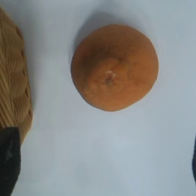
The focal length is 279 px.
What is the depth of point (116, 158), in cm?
30.9
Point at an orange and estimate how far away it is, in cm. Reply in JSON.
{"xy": [114, 67], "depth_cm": 22.6}
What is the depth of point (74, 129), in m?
0.315
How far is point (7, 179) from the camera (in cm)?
10.8
